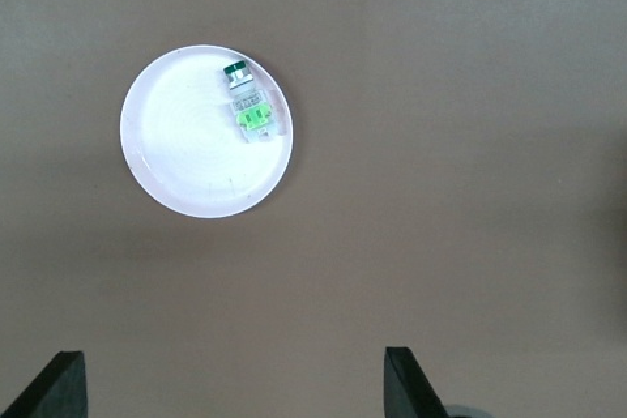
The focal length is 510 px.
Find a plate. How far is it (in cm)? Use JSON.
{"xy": [190, 156], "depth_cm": 55.7}
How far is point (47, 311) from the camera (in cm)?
60.9
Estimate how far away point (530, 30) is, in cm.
51.1
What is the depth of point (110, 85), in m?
0.549
